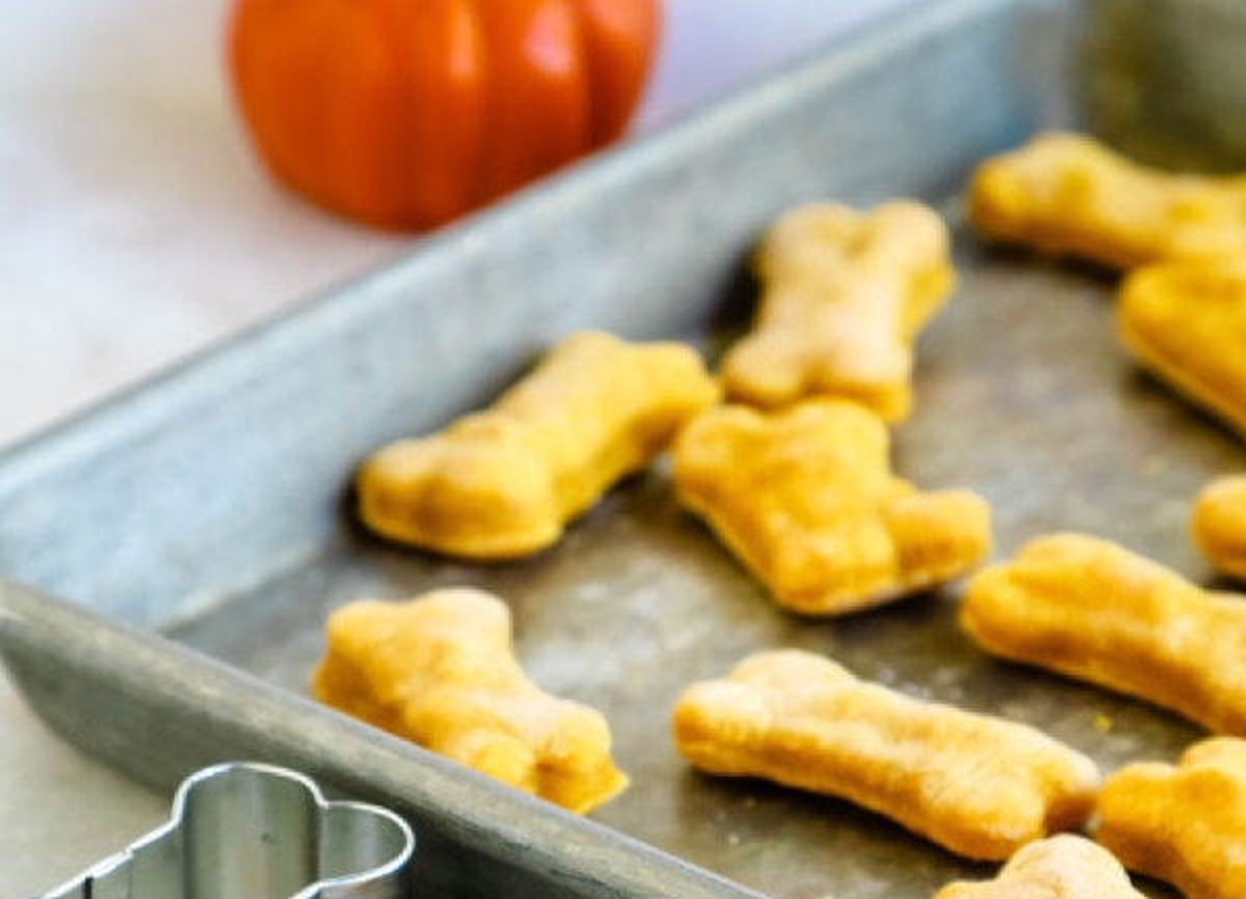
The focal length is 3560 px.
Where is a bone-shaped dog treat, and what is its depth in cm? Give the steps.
Position in the image: (887, 754)
Endpoints: (680, 700), (1091, 808)
Span in pixels = √((1091 − 680)² + (808 − 700)²) = 425 px
Physical span ≈ 5.5 cm
Distance from the camera = focal length × physical span ÷ span in pixels = 3560 × 5.5 ÷ 425 = 46.1 cm
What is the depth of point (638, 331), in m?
0.582
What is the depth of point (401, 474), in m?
0.523
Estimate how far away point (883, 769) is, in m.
0.458
